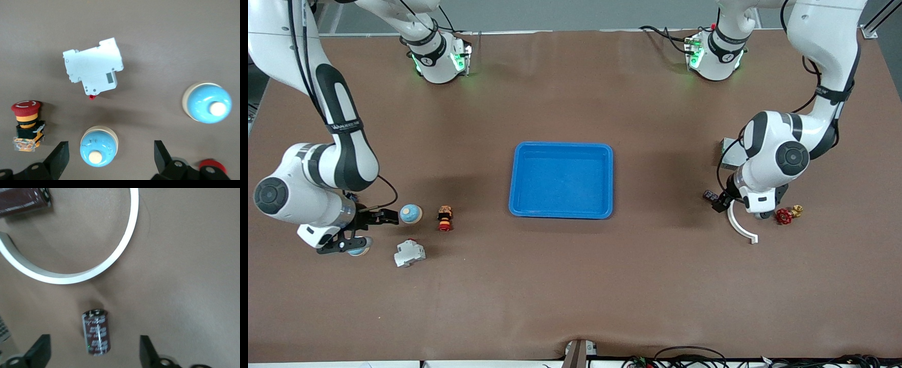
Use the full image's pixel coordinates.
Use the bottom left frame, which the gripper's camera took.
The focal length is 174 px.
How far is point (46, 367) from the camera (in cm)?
23.8
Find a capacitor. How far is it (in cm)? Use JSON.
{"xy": [96, 332], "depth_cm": 19.3}
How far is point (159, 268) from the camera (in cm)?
19.7
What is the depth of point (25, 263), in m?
0.196
